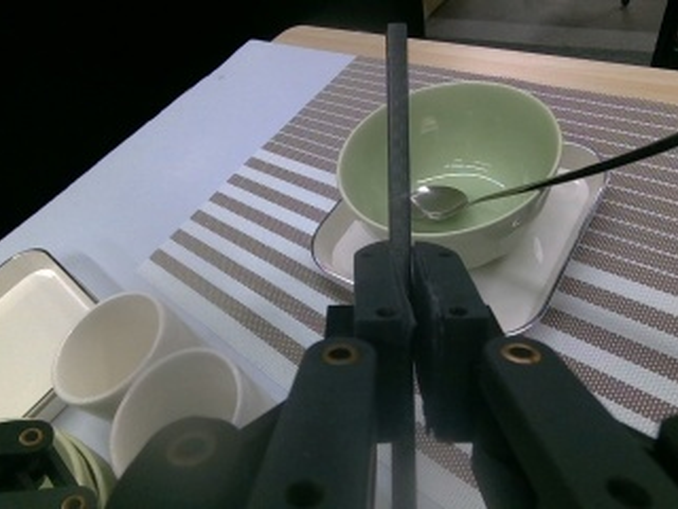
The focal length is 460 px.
1. What's the depth of the green bowl at (448, 149) in this frame (inches)?
11.6in.
2. Compared to point (473, 94), how much farther from the lens is point (204, 314) (inches)?
1.7in.
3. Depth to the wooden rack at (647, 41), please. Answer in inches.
Not in the image.
